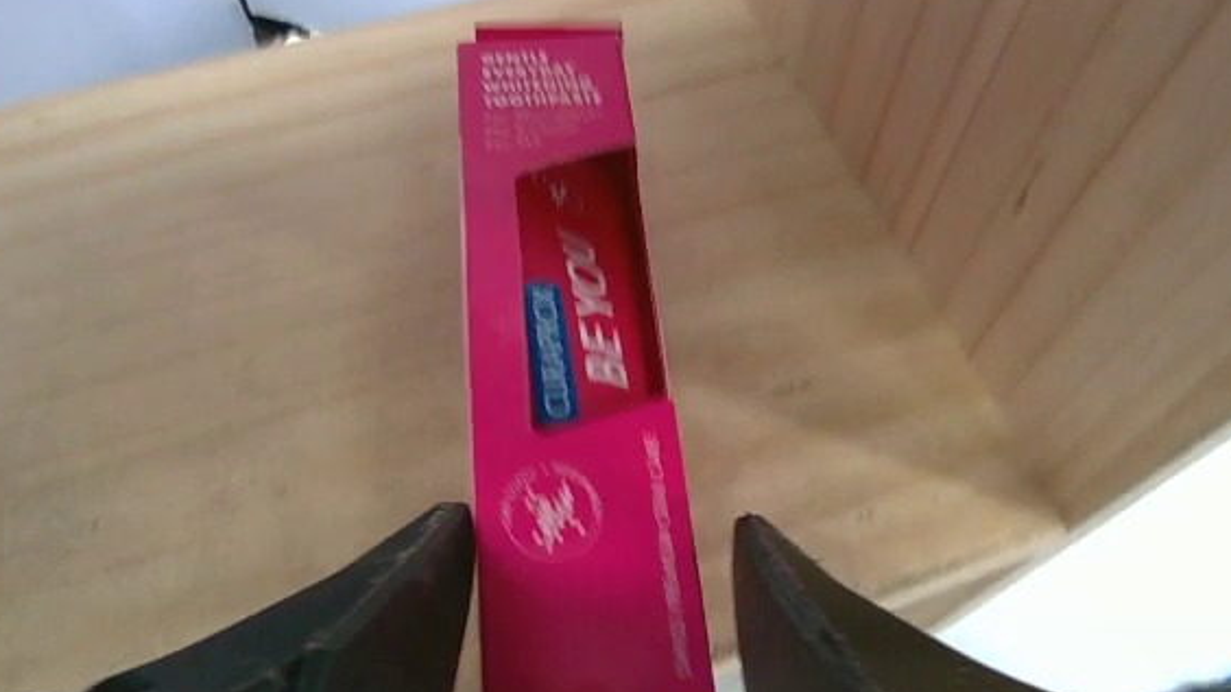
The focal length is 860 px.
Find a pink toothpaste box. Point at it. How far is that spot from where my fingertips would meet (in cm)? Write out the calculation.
Where the fingertips would meet: at (599, 532), depth ≈ 14.9 cm
Pink toothpaste box: at (596, 651), depth ≈ 13.0 cm
Forward = object depth − fingertip depth = 13.0 − 14.9 = -1.9 cm
Right of the fingertips ≈ 0.0 cm
Down from the fingertips ≈ 1.6 cm
Straight-line distance = √(forward² + right² + down²) = √((-1.9)² + 0.0² + 1.6²) = 2.5 cm
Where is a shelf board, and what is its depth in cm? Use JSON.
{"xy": [199, 337], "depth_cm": 19.6}
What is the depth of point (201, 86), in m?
0.231
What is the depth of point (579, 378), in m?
0.158
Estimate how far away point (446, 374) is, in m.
0.193
